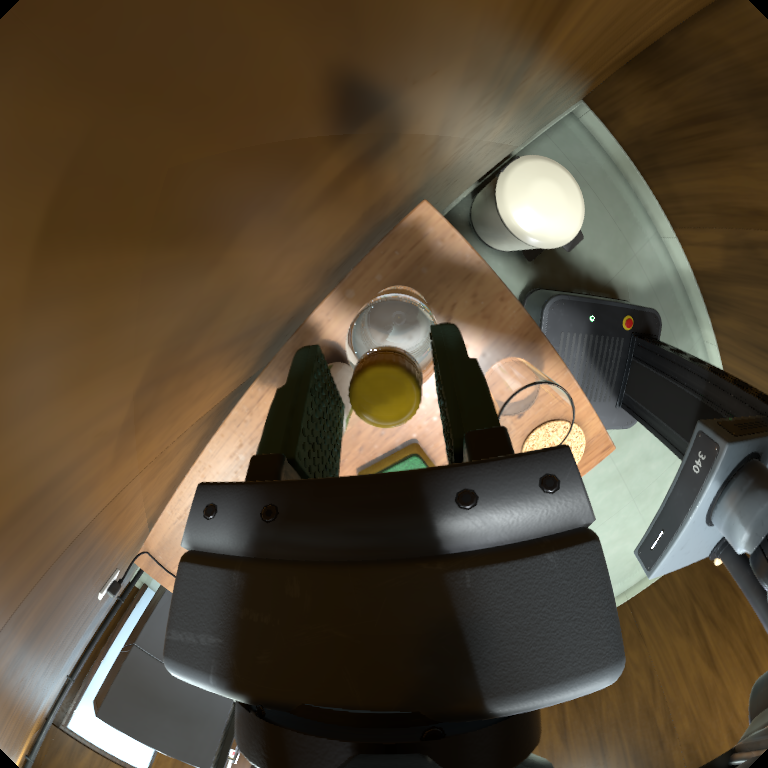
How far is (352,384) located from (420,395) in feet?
0.092

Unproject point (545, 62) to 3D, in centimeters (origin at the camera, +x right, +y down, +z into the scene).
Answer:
(12.5, -24.9, 13.2)

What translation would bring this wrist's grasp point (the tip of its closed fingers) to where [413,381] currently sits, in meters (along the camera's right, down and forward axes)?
(0.012, 0.005, -0.004)

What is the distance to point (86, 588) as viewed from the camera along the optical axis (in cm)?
23.7

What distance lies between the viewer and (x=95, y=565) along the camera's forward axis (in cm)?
22.8

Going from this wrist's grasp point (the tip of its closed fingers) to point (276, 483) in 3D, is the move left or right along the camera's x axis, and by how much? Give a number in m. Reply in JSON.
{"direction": "left", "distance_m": 0.025}

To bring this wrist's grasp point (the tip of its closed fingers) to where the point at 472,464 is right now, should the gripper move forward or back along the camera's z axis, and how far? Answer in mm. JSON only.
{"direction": "back", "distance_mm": 66}

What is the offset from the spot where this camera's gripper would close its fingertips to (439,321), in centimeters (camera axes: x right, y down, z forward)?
(5.9, -6.1, 20.0)

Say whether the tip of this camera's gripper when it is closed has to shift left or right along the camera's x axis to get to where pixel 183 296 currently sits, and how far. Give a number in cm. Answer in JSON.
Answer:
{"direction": "left", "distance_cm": 7.1}

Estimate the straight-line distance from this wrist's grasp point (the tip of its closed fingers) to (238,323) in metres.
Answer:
0.110

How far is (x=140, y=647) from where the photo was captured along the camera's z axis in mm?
749

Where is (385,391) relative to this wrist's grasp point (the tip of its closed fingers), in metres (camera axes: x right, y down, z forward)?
(0.001, 0.009, -0.002)

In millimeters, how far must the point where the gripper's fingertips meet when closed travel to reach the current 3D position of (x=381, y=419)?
21

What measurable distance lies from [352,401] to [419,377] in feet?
0.098

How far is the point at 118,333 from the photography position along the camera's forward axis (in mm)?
72

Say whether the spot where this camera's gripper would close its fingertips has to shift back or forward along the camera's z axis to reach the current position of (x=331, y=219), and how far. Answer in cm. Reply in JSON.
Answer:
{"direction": "forward", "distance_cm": 3.8}

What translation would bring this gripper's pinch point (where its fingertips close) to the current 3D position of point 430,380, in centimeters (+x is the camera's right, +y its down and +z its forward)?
(5.3, 0.2, 22.5)

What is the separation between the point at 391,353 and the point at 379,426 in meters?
0.032

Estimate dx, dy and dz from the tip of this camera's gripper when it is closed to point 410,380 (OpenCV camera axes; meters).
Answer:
(0.011, 0.004, -0.005)

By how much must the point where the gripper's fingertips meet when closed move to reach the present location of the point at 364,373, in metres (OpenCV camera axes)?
(-0.007, 0.002, -0.004)
